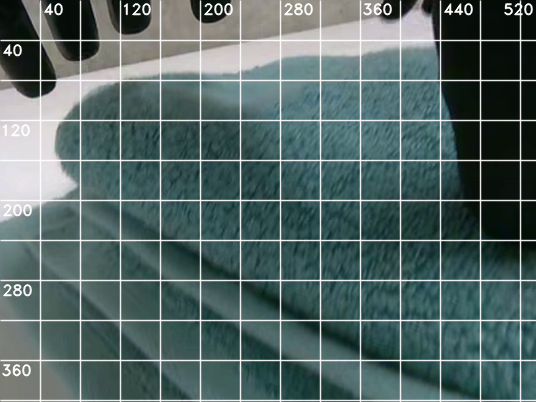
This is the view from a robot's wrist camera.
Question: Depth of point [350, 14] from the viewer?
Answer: It's about 762 mm away.

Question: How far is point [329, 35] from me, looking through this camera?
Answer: Maybe 705 mm.

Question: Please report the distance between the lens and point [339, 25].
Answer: The depth is 750 mm.

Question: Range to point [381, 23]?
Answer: About 763 mm from the camera.

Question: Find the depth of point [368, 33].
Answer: 715 mm or so.

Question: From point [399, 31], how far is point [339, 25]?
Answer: Best guess: 86 mm.

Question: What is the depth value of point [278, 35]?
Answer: Somewhere near 702 mm.

